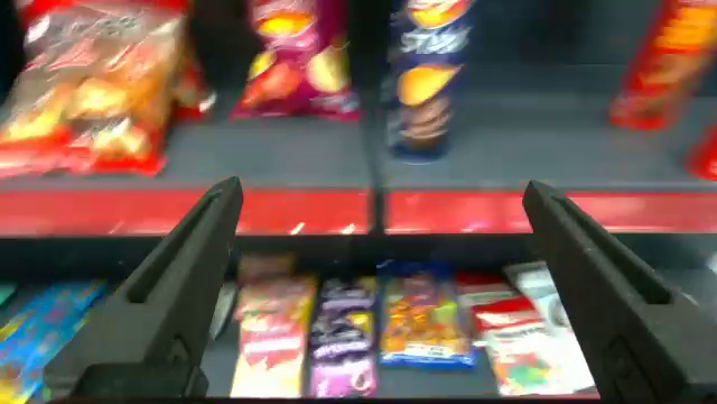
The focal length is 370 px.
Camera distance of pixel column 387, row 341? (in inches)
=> 25.3 in
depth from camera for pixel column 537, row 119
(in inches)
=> 20.2 in
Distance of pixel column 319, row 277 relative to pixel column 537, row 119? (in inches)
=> 20.6 in
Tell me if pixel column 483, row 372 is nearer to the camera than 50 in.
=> yes
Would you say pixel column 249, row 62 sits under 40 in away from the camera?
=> yes
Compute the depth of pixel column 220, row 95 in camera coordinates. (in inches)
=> 21.3 in
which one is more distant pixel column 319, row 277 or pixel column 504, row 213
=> pixel column 319, row 277
